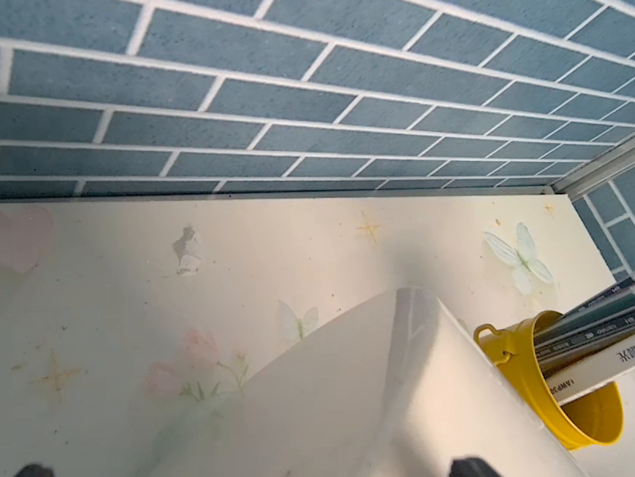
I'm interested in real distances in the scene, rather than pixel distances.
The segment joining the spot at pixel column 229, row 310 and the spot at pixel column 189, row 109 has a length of 148 mm.
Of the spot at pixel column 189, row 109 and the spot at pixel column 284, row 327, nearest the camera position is the spot at pixel column 189, row 109.
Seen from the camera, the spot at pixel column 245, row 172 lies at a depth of 430 mm.
